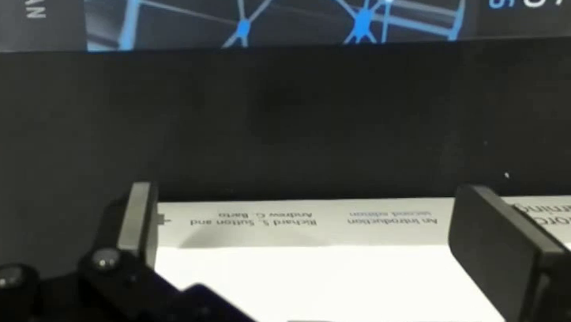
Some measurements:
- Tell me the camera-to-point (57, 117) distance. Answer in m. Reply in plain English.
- Point (57, 117) sits about 0.198 m away.
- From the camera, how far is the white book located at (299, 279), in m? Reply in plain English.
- Looks like 0.196 m.
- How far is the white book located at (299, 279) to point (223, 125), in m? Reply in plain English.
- About 0.065 m.
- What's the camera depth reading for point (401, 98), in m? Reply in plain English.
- About 0.223 m.
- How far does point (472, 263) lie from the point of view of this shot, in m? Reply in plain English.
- It's about 0.161 m away.
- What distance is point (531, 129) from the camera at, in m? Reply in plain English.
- Estimated at 0.239 m.
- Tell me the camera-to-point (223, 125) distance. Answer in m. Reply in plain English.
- It's roughly 0.212 m from the lens.
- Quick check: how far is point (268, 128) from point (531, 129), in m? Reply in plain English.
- Roughly 0.107 m in a straight line.
